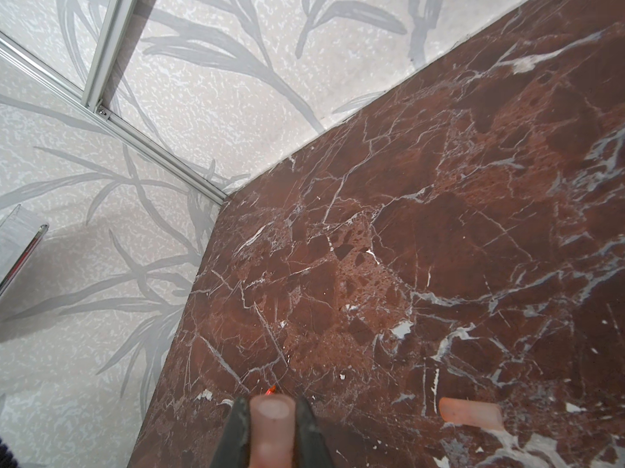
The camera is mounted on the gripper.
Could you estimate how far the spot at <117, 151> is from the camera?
~68.1 centimetres.
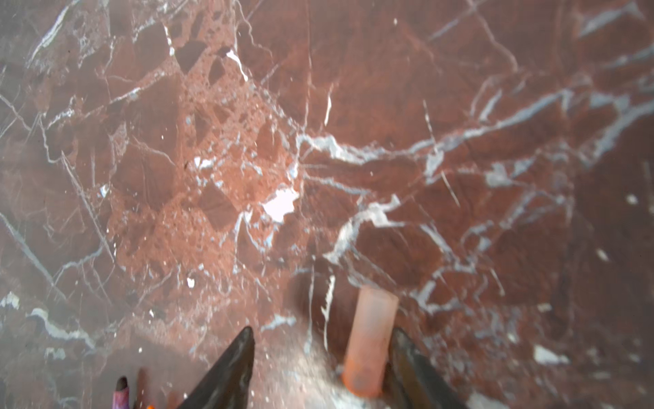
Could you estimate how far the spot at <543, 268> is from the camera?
~8.1 centimetres.
